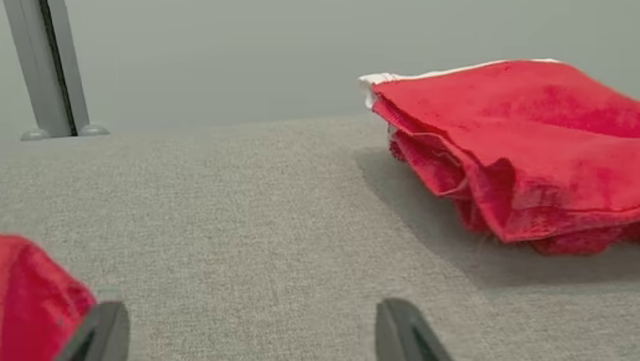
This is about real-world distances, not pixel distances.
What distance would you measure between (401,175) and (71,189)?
0.602 ft

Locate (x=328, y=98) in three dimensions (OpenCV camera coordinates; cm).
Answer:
(0.8, -9.9, 78.1)

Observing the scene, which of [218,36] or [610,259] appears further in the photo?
[218,36]

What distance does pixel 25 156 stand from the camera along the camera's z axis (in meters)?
0.376

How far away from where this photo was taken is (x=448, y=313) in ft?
0.805

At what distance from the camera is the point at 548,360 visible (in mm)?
225

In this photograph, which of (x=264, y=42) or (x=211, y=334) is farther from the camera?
(x=264, y=42)

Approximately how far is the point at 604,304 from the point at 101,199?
24.3 centimetres

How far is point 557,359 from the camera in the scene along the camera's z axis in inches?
8.93

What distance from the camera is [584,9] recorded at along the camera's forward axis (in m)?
0.788

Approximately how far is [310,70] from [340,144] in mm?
383

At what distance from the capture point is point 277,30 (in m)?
0.729

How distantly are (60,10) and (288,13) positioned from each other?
25.4cm

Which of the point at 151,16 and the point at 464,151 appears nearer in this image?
the point at 464,151

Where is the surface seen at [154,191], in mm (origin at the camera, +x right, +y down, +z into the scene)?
(-90, 6, 326)

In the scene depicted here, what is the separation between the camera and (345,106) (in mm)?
788

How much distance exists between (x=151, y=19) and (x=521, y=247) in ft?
1.764

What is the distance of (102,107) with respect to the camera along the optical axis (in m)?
0.732

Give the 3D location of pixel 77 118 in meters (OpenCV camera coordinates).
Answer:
(-0.295, -0.077, 0.730)

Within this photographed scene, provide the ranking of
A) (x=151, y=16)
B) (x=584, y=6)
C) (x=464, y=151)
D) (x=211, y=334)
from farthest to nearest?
(x=584, y=6) > (x=151, y=16) > (x=464, y=151) > (x=211, y=334)

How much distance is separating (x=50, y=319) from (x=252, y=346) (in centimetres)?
8.0

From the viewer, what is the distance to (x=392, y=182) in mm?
343

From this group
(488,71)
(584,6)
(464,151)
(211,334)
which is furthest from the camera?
(584,6)
